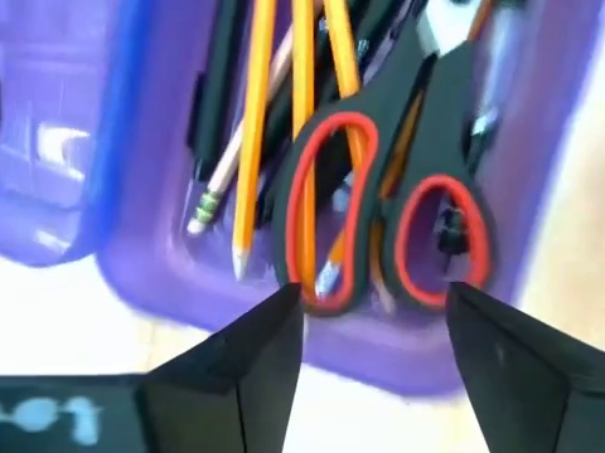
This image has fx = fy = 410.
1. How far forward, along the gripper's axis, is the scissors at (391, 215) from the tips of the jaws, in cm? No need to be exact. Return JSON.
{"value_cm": 3}
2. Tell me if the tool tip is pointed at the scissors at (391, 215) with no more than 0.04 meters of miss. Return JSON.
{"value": true}
